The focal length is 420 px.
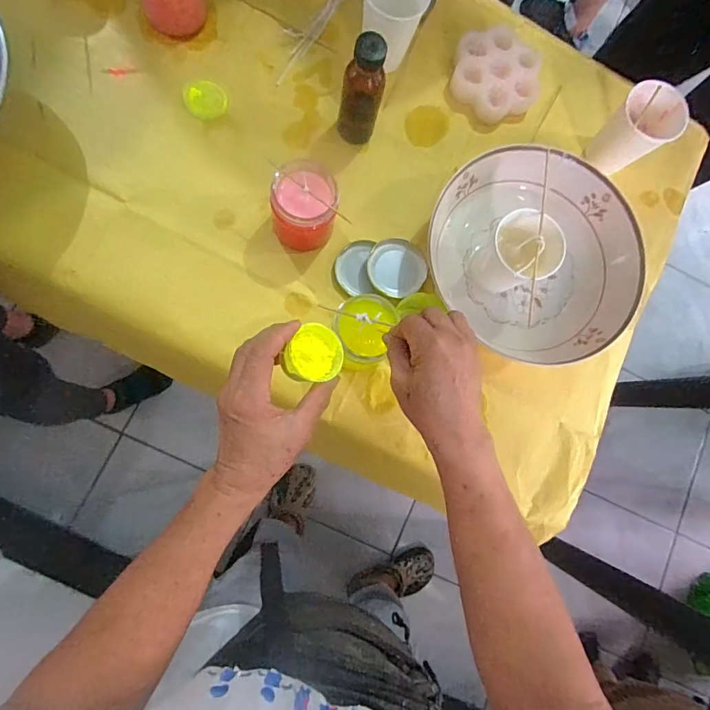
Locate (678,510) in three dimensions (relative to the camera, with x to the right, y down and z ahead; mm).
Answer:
(887, 426, 1156)

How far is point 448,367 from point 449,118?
35.0cm

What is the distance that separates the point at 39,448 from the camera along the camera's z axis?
95.6cm

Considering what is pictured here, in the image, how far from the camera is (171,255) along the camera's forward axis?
1.495ft

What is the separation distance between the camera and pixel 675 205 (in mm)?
531

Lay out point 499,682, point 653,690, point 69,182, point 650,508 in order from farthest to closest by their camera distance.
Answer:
1. point 650,508
2. point 653,690
3. point 69,182
4. point 499,682

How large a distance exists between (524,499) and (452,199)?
0.349 m

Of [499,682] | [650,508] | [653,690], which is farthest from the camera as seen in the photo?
[650,508]

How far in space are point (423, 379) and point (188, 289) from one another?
0.277 metres

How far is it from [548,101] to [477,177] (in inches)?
6.80

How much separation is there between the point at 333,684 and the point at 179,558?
0.583 ft

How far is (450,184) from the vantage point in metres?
0.456

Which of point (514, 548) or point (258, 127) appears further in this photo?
point (258, 127)

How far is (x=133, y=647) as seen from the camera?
0.951 ft

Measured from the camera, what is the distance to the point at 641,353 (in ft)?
4.010

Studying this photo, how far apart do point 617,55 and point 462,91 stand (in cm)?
55.2

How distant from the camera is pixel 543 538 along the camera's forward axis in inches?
18.83

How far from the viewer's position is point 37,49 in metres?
0.445

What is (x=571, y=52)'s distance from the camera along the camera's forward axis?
53.4cm

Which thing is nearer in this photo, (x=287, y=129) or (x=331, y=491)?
(x=287, y=129)

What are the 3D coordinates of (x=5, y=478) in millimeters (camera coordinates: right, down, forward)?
(-764, 270, 920)

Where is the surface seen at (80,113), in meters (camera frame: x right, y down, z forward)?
(-0.293, -0.259, 0.450)
